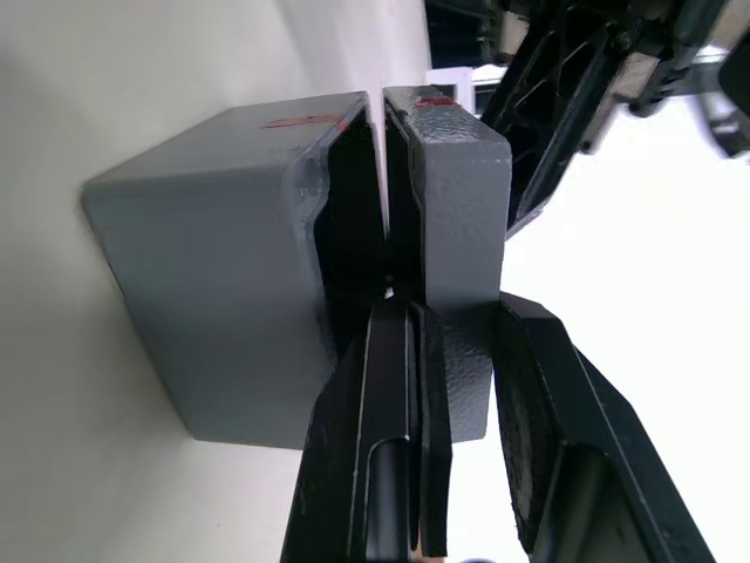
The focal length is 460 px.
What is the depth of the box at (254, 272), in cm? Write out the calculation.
True size ≈ 7.2 cm
Opposite edges: (116, 280), (500, 260)
Size in pixels = √((500 − 116)² + (280 − 260)²) = 385 px
Depth = focal length × true size / size in pixels = 460 × 7.2 / 385 = 8.6 cm
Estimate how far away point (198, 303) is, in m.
0.089
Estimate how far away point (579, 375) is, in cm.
6.5
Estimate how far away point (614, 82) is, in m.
0.122
